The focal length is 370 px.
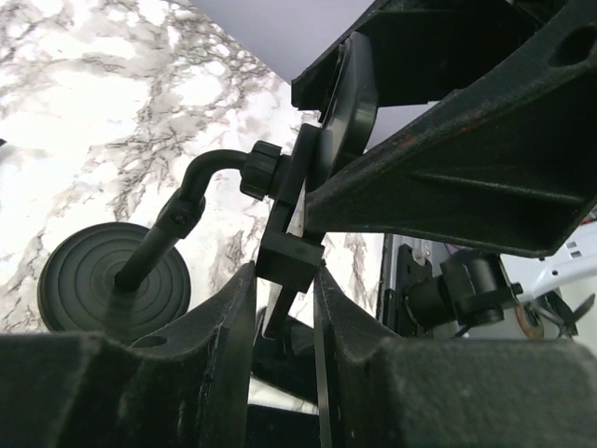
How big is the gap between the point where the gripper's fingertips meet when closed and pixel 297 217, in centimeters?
2.4

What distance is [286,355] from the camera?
35.9 centimetres

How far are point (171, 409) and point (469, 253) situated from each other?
1.416 feet

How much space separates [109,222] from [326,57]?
243 millimetres

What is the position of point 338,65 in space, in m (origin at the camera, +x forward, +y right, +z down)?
(0.151, 0.015, -0.067)

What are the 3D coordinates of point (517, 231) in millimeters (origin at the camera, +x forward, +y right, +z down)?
(115, 69, 1)

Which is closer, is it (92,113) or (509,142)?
(509,142)

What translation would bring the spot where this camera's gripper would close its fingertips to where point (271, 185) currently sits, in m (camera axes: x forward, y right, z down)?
(0.012, -0.006, -0.038)

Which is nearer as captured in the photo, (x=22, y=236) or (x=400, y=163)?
(x=400, y=163)

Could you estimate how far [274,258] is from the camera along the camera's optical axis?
0.455 feet

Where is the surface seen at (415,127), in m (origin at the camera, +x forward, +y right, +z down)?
(0.099, 0.031, -0.027)

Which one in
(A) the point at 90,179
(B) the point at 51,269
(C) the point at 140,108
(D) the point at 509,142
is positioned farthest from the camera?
(C) the point at 140,108

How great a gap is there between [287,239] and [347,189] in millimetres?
39

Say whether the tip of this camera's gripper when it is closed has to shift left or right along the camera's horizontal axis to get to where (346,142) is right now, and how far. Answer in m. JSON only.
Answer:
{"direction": "right", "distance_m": 0.019}

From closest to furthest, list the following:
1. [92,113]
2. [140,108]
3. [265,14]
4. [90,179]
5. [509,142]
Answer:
[509,142]
[90,179]
[92,113]
[140,108]
[265,14]

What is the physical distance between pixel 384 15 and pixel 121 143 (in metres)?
0.30

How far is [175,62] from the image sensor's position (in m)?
0.45

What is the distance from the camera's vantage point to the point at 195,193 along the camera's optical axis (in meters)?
0.19

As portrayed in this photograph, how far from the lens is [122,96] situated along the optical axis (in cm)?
38.2

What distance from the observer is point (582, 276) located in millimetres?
366

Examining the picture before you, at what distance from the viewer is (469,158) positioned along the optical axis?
10.1 centimetres

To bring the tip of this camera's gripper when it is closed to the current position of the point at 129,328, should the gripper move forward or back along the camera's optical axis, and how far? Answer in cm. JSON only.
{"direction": "forward", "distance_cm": 13.2}

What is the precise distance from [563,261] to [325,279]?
14.26 inches

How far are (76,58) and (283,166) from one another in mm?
336

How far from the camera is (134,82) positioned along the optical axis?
0.40 m

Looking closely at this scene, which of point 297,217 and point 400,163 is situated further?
point 297,217

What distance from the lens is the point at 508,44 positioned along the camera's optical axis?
0.446ft
